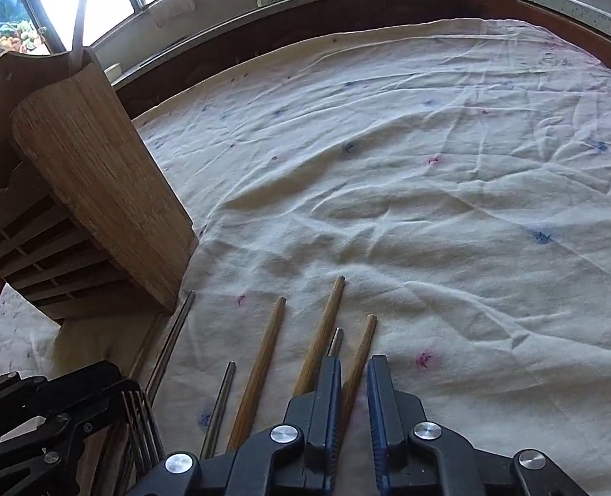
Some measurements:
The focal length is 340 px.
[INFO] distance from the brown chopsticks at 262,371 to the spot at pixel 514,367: 100 mm.
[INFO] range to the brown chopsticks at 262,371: 137 mm.
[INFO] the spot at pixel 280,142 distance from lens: 263 mm.
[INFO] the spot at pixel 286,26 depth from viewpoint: 948 mm.
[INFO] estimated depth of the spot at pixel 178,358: 158 mm.
